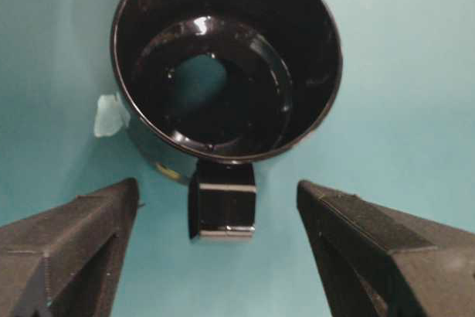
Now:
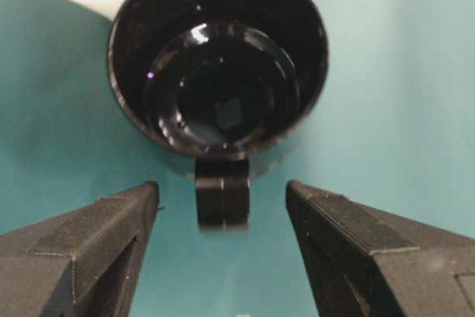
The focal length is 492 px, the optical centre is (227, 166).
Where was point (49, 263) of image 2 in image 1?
on the gripper
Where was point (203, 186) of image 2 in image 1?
moved
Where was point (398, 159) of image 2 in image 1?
out of view
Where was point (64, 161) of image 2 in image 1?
out of view
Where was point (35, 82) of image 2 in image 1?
out of view
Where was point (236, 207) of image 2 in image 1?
moved
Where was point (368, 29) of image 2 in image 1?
out of view
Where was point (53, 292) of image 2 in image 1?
on the gripper
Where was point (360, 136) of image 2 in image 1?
out of view
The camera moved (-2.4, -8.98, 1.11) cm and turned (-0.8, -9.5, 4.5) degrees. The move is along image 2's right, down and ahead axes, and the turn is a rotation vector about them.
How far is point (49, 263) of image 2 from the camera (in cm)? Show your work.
Same point in image 1: it moves with the camera, so can't triangulate
Depth by eye ~ 9.2 cm
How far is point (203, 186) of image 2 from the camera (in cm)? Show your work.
Same point in image 1: it moved, so can't triangulate
Depth by eye ~ 14.6 cm
